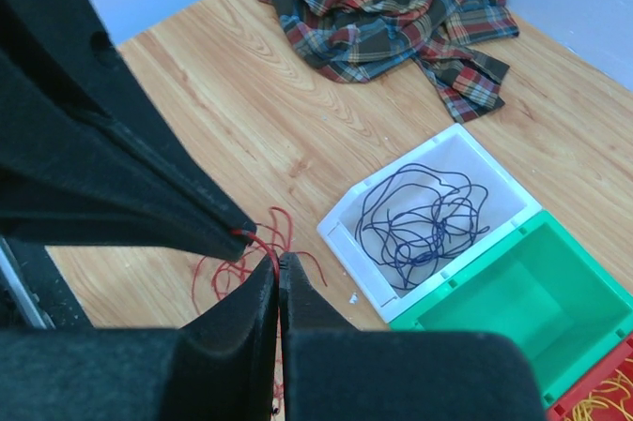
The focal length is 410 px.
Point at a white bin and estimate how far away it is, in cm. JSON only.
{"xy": [453, 152], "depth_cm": 42.7}
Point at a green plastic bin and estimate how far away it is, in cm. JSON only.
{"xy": [535, 293], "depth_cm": 42.7}
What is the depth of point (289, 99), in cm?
53.5
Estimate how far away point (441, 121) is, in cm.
52.0
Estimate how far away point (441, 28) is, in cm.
58.0
